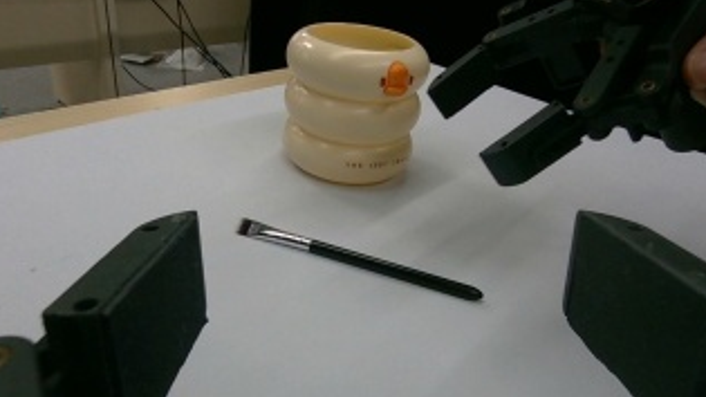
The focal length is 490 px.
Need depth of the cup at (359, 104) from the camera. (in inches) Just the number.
13
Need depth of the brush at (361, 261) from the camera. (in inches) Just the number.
11
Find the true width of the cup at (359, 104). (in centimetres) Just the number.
10
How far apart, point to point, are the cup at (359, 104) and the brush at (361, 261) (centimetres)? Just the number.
11
